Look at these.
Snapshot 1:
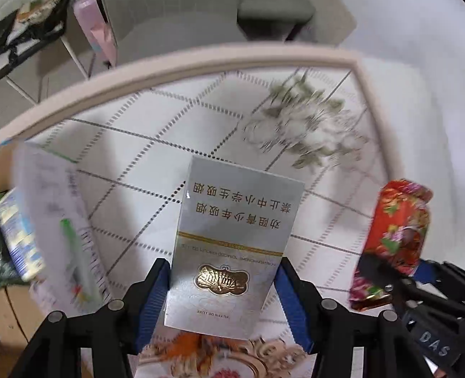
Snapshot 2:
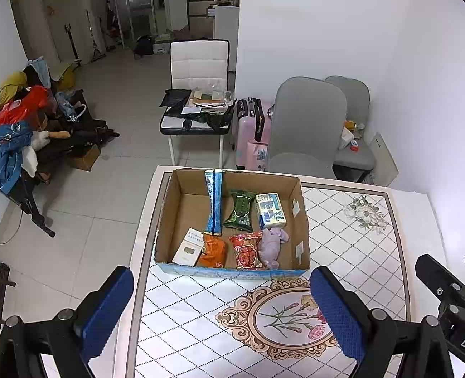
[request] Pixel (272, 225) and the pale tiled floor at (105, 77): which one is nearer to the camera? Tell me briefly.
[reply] It's pixel (272, 225).
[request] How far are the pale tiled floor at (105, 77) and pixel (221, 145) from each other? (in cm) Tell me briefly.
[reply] About 253.2 cm, straight-line.
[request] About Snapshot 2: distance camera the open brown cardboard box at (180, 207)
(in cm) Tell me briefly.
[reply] 59.9 cm or so.
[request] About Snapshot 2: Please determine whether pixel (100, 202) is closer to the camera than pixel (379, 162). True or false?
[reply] False.
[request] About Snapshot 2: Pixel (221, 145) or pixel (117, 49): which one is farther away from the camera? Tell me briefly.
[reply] That's pixel (117, 49).
